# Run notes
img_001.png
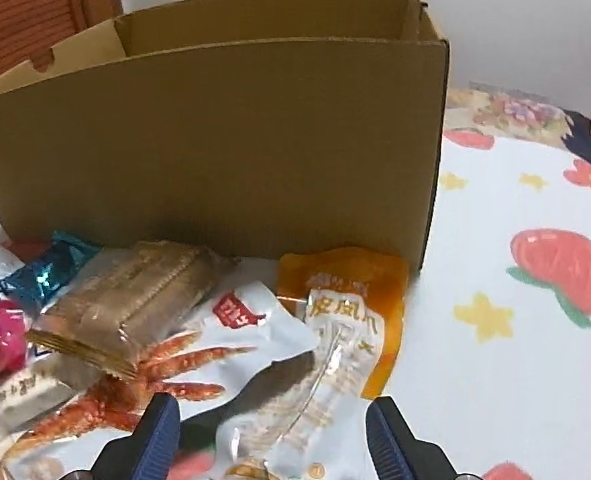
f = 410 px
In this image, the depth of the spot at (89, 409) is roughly 15 cm.
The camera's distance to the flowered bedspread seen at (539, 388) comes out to 15 cm.
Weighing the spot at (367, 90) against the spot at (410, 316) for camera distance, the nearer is the spot at (367, 90).
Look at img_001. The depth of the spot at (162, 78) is 16 cm.
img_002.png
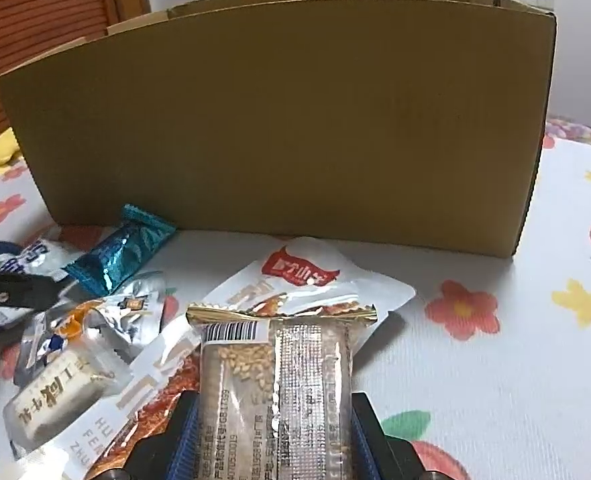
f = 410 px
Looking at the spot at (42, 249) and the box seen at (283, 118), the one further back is the spot at (42, 249).
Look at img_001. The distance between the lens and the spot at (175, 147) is 19 cm.
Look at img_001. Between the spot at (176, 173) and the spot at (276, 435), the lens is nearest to the spot at (276, 435).
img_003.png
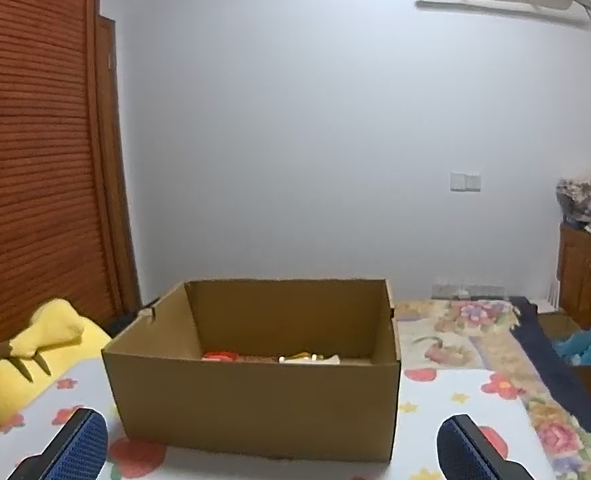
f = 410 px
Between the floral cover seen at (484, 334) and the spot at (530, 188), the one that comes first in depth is the floral cover seen at (484, 334).
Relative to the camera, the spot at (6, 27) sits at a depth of 84 cm.
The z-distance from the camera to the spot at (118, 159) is 230 cm.
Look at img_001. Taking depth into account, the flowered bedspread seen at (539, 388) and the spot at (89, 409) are 20 cm apart.
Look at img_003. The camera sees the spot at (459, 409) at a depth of 44 cm.
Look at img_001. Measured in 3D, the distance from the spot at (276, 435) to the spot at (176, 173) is 13 cm.
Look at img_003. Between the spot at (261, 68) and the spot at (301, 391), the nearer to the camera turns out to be the spot at (301, 391).
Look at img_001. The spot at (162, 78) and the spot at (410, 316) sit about 16 cm from each other.
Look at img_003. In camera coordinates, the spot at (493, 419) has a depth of 42 cm.
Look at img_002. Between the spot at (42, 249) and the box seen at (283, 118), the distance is 16 cm.
